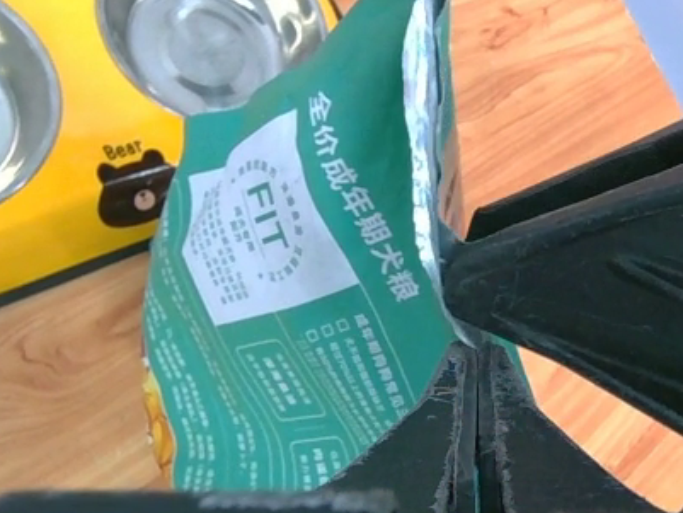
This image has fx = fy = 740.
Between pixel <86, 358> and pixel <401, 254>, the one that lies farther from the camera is pixel <86, 358>.
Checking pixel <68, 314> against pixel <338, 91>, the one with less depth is pixel <338, 91>.
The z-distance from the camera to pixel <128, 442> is 44.9 cm.
